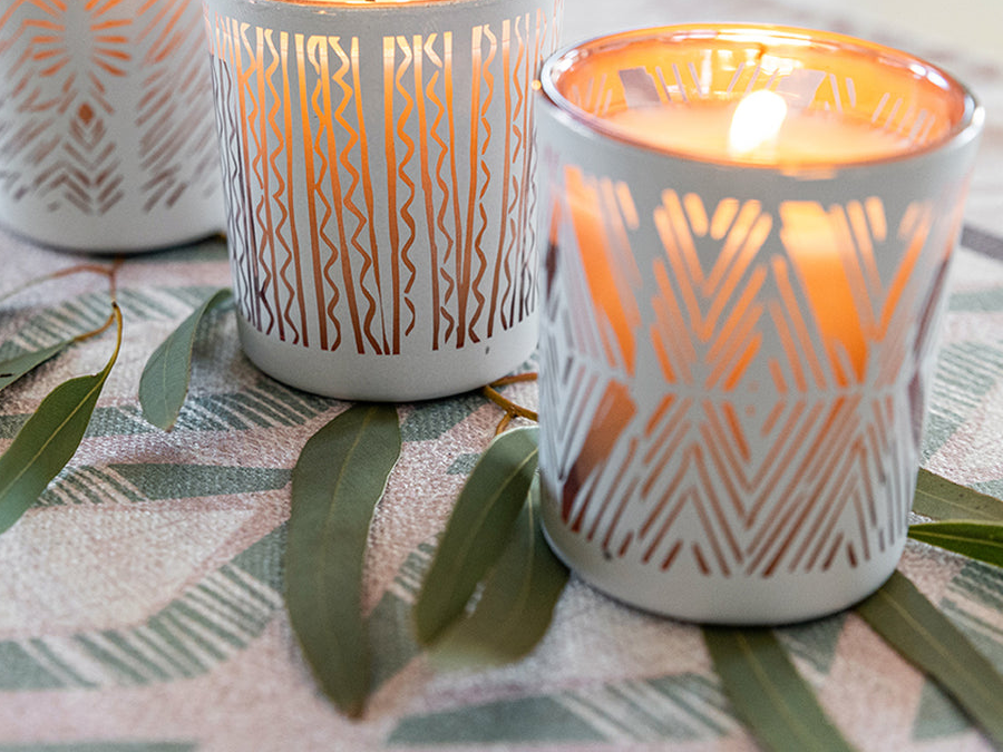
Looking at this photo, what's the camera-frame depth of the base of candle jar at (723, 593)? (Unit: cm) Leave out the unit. 35.1
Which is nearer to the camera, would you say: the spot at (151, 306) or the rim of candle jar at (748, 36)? rim of candle jar at (748, 36)
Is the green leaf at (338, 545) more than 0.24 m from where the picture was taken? Yes
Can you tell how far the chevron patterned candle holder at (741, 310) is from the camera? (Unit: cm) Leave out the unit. 33.4
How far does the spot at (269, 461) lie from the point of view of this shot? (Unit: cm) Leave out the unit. 40.5
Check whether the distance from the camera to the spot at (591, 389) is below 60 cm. Yes
